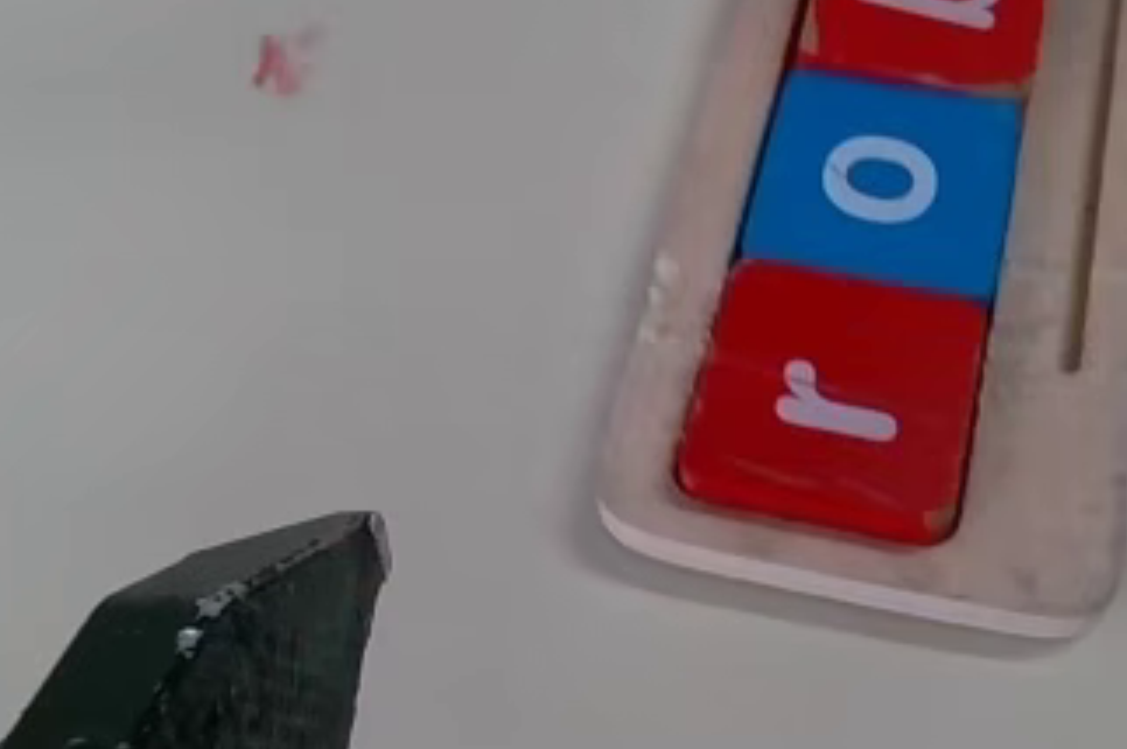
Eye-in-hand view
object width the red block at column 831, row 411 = 1.2 in
